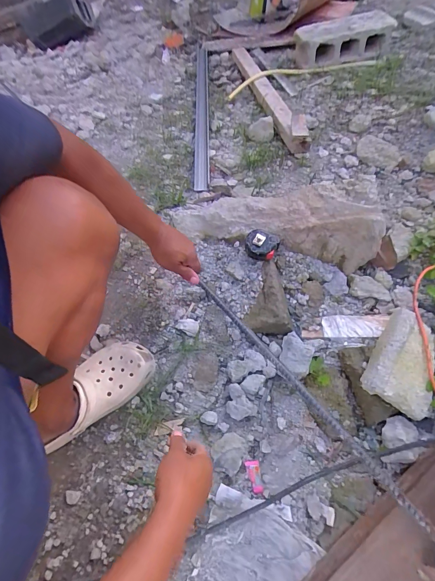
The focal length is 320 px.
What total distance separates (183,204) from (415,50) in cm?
144.2

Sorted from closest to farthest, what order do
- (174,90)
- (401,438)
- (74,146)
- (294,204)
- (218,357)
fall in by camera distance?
(74,146)
(401,438)
(218,357)
(294,204)
(174,90)

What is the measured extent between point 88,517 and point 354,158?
1.141 metres

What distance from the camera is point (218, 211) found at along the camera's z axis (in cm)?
85.0

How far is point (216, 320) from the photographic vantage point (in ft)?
2.412

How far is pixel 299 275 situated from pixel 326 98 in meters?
0.895

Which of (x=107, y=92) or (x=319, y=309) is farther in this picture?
(x=107, y=92)

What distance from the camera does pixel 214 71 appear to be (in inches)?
61.81

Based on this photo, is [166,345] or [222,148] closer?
[166,345]

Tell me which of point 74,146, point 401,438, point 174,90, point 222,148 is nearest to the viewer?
point 74,146

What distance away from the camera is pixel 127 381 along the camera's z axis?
0.626 metres

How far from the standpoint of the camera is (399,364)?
0.612m

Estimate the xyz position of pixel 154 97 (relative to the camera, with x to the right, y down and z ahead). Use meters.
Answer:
(-0.271, -0.832, 1.386)

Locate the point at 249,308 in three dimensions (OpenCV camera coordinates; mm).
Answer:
(72, 41, 733)

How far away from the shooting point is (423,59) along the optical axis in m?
1.264

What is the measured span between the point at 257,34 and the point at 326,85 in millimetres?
547

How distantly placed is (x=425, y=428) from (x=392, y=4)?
2.090 m

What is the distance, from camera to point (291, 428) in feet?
2.109

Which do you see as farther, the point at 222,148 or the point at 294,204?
the point at 222,148

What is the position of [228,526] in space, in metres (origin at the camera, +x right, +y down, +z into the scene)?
(0.019, 0.397, 0.542)

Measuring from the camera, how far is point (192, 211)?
2.899ft

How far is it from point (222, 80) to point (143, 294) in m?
1.235

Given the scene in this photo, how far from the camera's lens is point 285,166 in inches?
41.87
